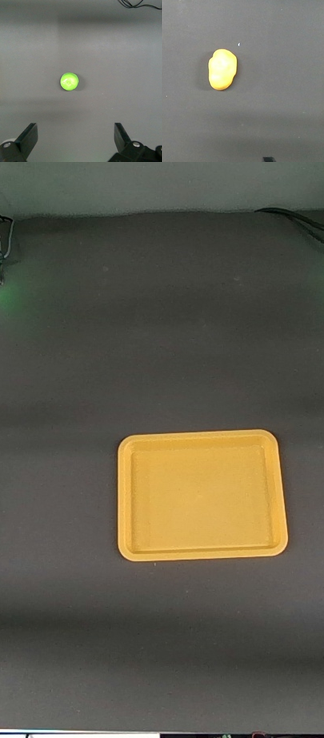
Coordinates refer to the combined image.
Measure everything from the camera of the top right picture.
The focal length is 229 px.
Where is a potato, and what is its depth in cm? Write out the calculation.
Location: (222, 69)
Edges: (222, 49), (222, 89)
Apparent size = 89 - 49 = 40 px
Real size ~ 9.3 cm
Distance = focal length * real size / apparent size = 229 * 9.3 / 40 = 53.2 cm
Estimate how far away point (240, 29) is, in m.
0.542
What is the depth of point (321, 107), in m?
0.566
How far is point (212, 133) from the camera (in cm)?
58.5
